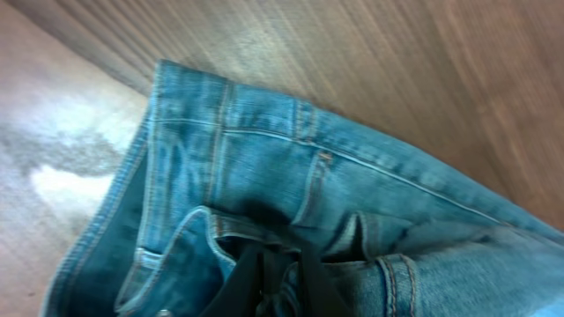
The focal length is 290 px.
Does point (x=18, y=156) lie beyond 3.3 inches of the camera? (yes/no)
Yes.
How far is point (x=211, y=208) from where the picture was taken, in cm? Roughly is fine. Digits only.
18
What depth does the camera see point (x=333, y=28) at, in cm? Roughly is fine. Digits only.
17
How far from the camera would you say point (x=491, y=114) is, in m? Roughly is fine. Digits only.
0.19
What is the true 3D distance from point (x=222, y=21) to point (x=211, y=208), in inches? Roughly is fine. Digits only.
4
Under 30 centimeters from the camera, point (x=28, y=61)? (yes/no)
Yes.
